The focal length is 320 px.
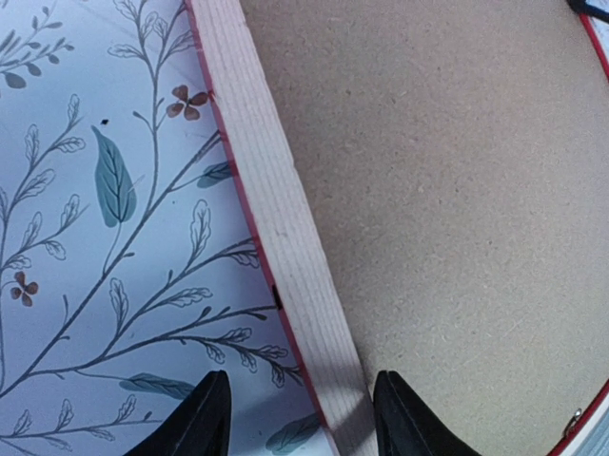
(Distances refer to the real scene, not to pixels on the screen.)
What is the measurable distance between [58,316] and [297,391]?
3.42 inches

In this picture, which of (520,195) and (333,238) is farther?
(520,195)

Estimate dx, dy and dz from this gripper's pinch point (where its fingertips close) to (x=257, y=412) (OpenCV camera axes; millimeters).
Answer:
(-16, 14, 6)

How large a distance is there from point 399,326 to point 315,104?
0.293 feet

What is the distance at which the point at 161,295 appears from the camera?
9.5 cm

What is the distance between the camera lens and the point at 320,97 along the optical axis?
0.115m

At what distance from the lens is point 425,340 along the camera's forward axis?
0.390ft

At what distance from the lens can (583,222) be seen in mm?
152

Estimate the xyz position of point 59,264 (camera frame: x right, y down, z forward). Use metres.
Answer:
(-0.080, 0.014, 0.086)

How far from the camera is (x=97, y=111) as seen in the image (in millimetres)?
92

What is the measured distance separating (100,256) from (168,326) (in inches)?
1.26

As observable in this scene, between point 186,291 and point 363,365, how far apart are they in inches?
2.71

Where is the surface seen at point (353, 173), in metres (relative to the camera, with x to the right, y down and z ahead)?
(0.019, -0.018, 0.116)

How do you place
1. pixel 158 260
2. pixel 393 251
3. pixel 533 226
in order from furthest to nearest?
pixel 533 226 > pixel 393 251 > pixel 158 260

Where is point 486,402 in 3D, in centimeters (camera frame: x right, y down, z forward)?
(9.2, 8.8, 12.6)

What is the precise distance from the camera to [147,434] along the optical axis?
8.9 centimetres

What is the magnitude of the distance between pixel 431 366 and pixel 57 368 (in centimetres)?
14.4

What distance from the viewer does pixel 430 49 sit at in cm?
13.1

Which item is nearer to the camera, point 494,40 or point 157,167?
point 157,167

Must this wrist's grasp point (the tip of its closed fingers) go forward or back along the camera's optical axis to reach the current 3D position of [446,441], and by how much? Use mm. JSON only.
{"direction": "back", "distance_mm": 39}

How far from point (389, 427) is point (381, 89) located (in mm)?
121

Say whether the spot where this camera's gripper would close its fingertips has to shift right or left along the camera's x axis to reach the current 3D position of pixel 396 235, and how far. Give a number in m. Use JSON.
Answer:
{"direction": "right", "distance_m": 0.035}

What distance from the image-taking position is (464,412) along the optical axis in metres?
0.122

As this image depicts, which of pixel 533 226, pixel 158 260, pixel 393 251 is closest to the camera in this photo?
pixel 158 260

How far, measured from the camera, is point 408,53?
5.00 inches

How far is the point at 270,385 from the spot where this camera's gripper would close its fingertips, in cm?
1.4
